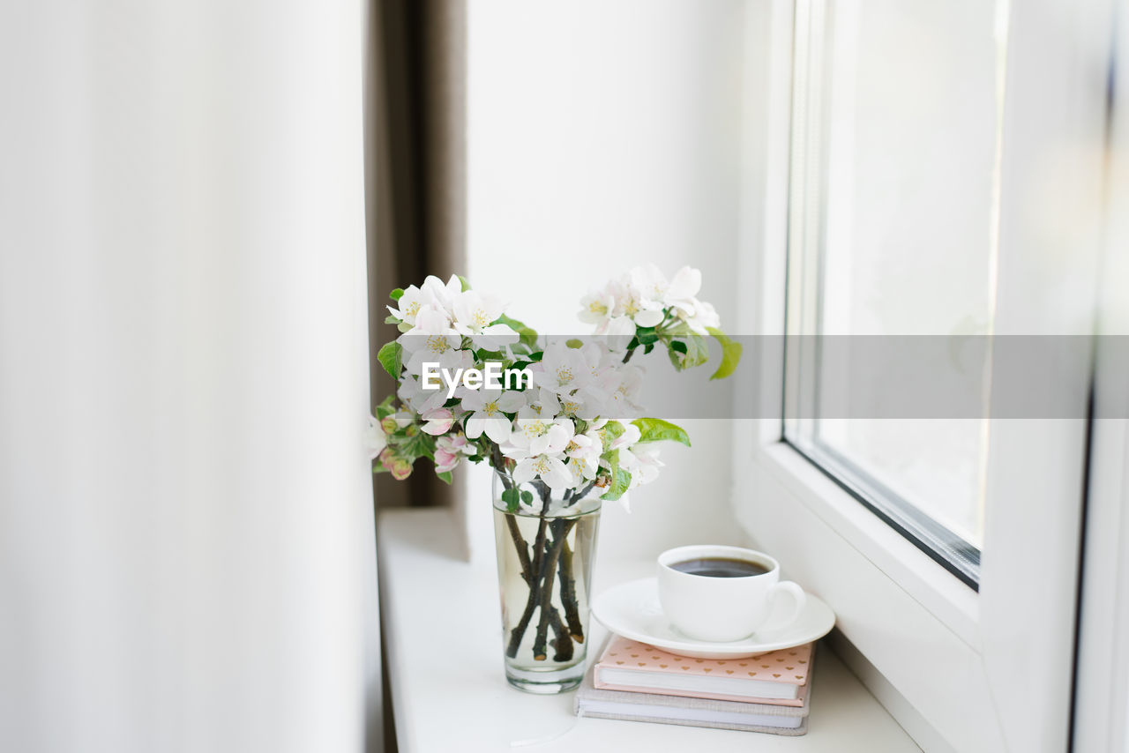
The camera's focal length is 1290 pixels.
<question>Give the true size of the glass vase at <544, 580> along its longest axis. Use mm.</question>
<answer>About 140 millimetres</answer>
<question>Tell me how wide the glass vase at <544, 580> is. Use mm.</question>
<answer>About 60 millimetres</answer>
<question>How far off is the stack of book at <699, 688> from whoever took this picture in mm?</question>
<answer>About 824 millimetres</answer>
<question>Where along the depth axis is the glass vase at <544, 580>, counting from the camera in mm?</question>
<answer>About 851 millimetres</answer>
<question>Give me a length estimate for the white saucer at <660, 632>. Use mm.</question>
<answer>About 157 millimetres</answer>
